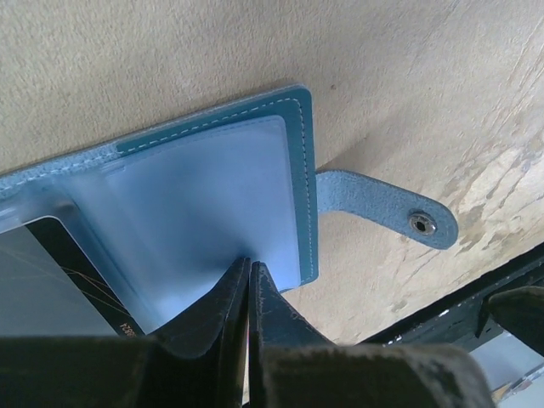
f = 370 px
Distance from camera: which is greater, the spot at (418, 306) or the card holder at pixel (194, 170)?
The spot at (418, 306).
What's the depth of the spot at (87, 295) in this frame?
~118 mm.
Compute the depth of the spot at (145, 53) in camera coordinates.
~92 mm.
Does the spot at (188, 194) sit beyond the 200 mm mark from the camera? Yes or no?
No.
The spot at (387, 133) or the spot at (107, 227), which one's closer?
The spot at (107, 227).
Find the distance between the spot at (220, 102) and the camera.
~108 mm.
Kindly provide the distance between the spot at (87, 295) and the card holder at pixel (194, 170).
~55 mm.
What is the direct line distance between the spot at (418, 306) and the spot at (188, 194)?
~222 mm.
